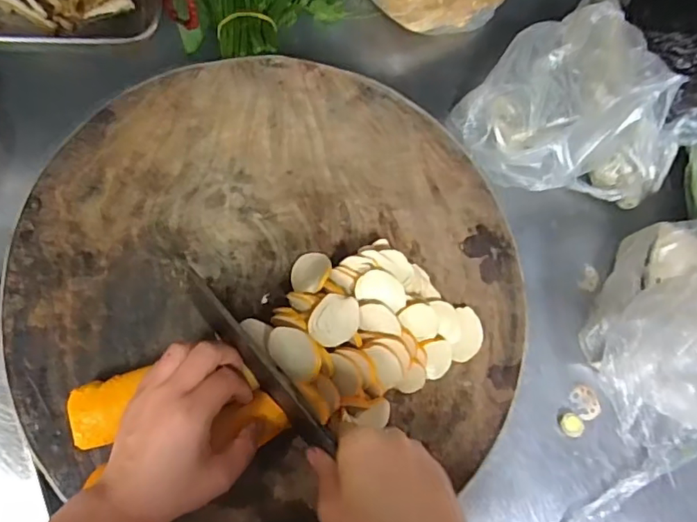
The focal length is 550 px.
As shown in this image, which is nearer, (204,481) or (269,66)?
(204,481)

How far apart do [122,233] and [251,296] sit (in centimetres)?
12.7

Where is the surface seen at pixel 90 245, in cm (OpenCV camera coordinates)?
(-22.6, -1.3, 45.9)

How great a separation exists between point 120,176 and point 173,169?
0.048 meters

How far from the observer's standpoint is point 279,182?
51.0 cm

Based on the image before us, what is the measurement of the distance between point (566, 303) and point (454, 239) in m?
0.192

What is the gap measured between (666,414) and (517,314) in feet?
0.611

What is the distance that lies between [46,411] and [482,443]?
1.240ft

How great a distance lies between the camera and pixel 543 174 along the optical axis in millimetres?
587

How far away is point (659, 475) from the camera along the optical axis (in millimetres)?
602

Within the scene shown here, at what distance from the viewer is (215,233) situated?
19.06 inches

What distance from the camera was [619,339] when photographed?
1.717 ft

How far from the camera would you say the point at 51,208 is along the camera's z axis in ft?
1.501

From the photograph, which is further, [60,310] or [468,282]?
[468,282]

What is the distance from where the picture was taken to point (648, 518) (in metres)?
0.601

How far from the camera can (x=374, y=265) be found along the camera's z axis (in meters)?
0.479

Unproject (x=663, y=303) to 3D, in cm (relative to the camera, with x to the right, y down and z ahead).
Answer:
(25.2, 3.7, 48.5)

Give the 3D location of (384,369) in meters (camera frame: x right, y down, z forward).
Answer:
(0.028, 0.091, 0.459)

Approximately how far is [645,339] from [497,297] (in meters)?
0.123

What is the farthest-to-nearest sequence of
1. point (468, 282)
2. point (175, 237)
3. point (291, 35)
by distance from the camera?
point (291, 35)
point (468, 282)
point (175, 237)

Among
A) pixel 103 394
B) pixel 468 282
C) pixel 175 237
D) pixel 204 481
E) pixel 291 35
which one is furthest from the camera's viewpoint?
pixel 291 35

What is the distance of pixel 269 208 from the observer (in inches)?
19.84

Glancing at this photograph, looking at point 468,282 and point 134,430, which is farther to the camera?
point 468,282
